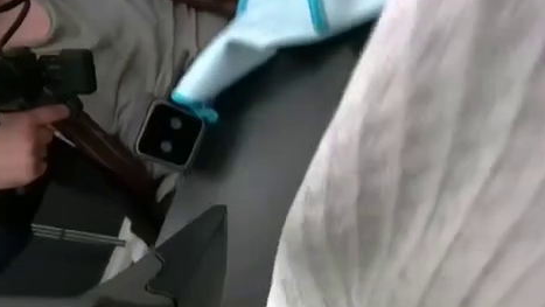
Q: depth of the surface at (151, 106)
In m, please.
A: approximately 0.270 meters
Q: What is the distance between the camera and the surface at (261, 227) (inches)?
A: approximately 8.4 inches
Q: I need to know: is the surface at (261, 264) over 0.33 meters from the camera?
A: no
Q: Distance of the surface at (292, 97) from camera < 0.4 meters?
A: yes
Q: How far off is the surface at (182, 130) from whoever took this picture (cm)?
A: approximately 28.3 centimeters
